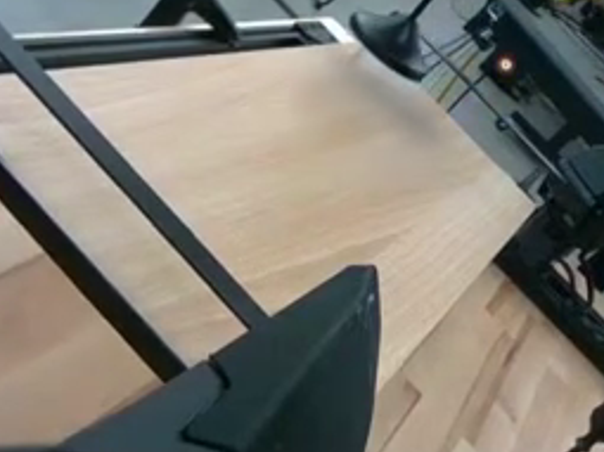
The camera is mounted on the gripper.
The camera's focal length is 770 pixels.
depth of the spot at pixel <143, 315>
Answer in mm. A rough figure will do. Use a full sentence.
The z-distance from the camera to the spot at pixel <143, 315> is 285 millimeters.

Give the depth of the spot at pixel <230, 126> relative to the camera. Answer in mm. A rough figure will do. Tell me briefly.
The spot at pixel <230, 126> sits 412 millimeters from the camera.

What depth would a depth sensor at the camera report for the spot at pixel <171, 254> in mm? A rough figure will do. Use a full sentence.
The camera's distance to the spot at pixel <171, 254> comes out to 302 millimeters.

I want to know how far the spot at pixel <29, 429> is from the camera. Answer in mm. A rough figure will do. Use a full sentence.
The spot at pixel <29, 429> is at a depth of 366 millimeters.

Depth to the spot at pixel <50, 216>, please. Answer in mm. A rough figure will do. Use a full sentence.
The estimated depth of the spot at pixel <50, 216> from the camera is 282 millimeters.

